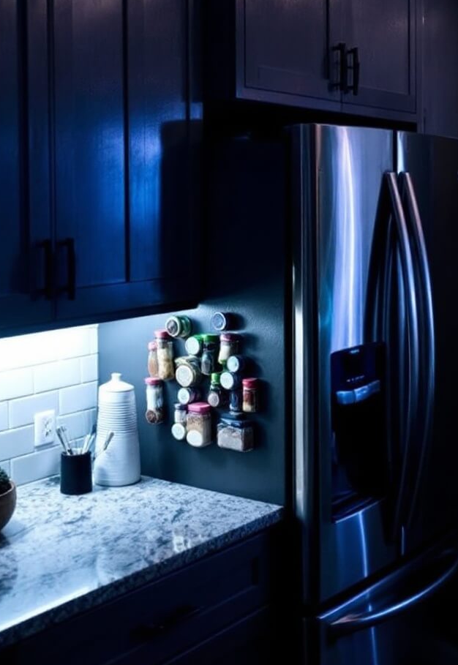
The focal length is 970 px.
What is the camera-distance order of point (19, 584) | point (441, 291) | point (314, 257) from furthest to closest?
point (441, 291) → point (314, 257) → point (19, 584)

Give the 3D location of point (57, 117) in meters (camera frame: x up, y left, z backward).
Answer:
(0.43, 0.34, -1.92)

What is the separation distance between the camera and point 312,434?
2211 mm

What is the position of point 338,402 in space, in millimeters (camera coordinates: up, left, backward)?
(-165, -258, -2296)

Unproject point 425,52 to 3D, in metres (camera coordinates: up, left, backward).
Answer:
(0.89, -0.63, -3.04)

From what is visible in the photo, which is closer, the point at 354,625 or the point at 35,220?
the point at 35,220

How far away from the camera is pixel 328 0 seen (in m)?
2.51

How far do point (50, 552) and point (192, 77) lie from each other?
1.11 m

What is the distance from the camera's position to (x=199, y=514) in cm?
219

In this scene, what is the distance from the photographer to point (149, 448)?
249 cm

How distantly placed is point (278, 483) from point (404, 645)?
68 centimetres

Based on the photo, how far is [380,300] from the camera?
2399mm

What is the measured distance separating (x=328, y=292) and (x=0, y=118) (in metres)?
0.83

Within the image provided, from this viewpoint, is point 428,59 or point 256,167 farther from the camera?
point 428,59

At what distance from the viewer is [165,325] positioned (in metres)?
2.41

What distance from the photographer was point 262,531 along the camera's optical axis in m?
2.20

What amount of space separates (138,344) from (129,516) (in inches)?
19.2

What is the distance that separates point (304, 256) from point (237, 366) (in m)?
0.31

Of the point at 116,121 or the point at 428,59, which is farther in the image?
the point at 428,59

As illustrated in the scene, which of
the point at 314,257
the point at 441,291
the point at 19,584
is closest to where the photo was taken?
the point at 19,584

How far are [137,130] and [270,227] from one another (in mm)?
371

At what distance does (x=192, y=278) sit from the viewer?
2.30m

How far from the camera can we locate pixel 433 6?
3.08 m
